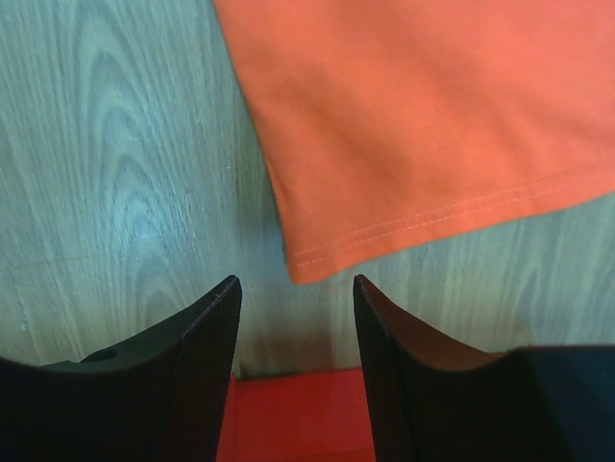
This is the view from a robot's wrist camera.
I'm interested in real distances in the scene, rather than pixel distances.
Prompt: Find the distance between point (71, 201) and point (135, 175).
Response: About 3 cm.

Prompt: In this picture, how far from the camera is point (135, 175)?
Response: About 16 cm.

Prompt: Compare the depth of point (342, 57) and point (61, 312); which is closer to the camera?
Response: Point (342, 57).

